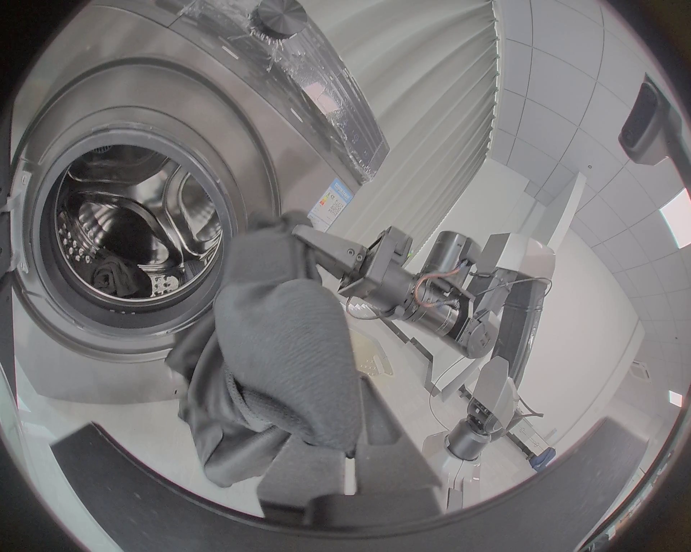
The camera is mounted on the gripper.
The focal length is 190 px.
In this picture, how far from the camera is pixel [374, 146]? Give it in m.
Approximately 0.286 m.

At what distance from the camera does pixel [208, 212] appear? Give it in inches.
17.6 in.

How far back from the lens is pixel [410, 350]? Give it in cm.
Roughly 222.8 cm.

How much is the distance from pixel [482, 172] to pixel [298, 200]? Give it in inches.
Somewhere around 116.0 in.

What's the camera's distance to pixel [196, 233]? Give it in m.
Depth: 0.443 m.

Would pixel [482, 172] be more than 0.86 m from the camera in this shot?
Yes

